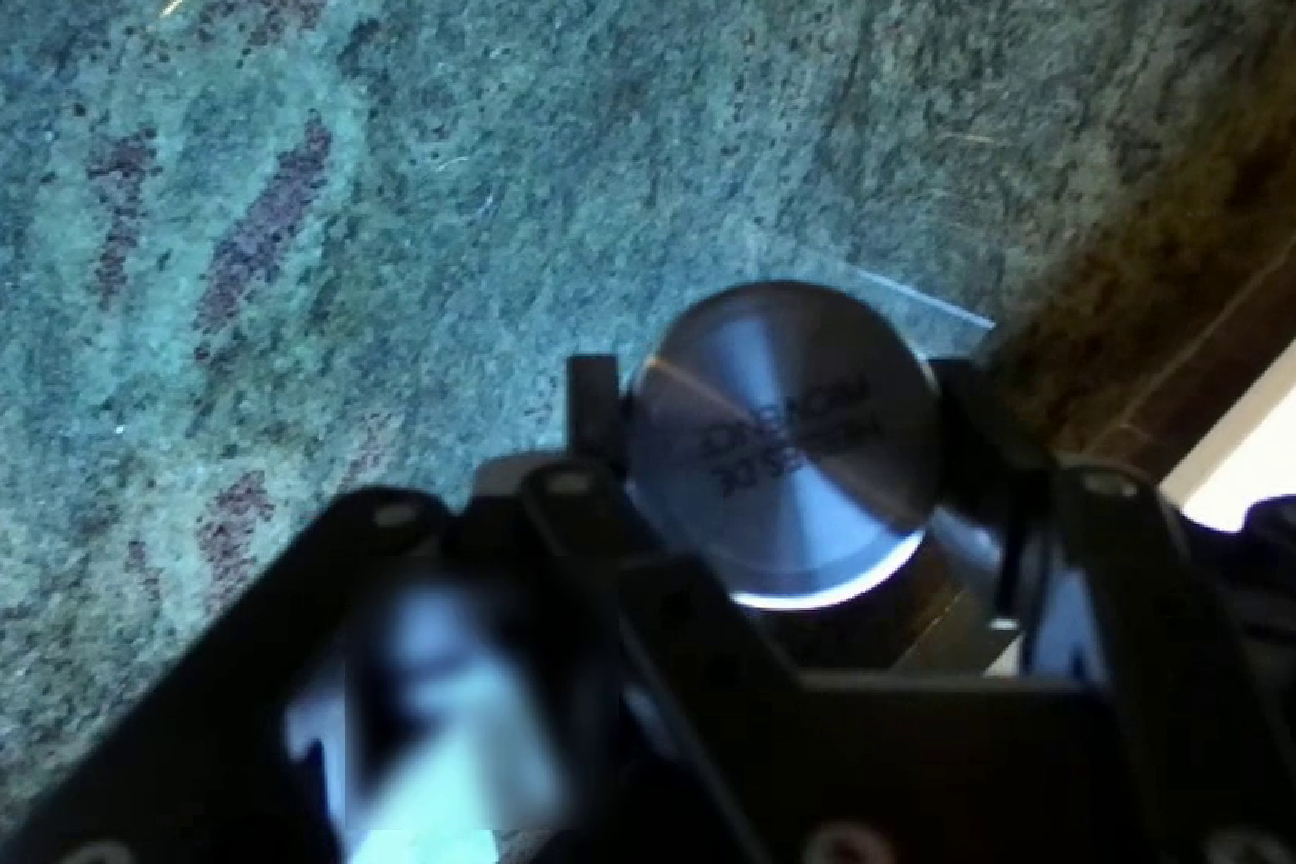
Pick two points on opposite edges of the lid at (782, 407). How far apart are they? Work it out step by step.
Actual size: about 4.3 cm
Opposite edges: (782, 282), (782, 607)
Size in pixels = 607 - 282 = 325 px
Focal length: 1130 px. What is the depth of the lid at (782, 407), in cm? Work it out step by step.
Depth = focal length * actual size / size in pixels = 1130 * 4.3 / 325 = 15.0 cm
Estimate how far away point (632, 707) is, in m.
0.089
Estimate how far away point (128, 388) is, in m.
0.393
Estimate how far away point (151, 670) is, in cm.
41.9
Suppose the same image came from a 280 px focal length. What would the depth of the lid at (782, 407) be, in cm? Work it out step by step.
Depth = focal length * actual size / size in pixels = 280 * 4.3 / 325 = 3.7 cm
